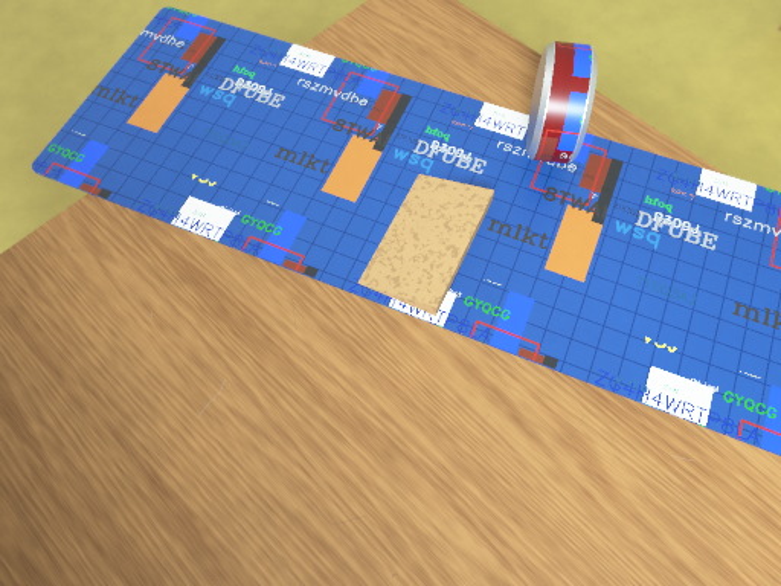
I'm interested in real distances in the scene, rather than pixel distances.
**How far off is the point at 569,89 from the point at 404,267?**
roughly 6.5 inches

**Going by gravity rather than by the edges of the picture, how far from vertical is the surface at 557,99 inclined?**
roughly 49 deg

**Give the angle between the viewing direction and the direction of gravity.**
roughly 27 deg

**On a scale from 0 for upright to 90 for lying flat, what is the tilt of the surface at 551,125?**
roughly 25 deg

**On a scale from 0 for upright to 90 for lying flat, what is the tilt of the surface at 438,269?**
roughly 77 deg

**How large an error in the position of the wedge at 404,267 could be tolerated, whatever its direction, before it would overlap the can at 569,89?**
roughly 1.5 inches

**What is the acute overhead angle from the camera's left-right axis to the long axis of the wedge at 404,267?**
roughly 64 deg

